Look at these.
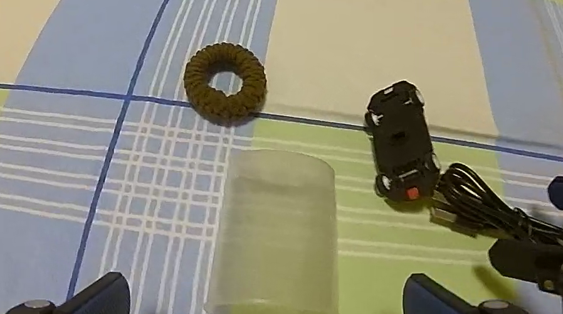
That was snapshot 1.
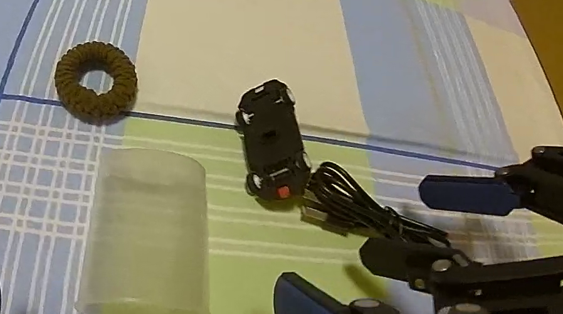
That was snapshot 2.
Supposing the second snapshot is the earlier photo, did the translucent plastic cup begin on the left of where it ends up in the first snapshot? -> yes
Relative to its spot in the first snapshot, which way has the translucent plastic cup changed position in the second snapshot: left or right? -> left
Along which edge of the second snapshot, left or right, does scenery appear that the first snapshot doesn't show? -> right
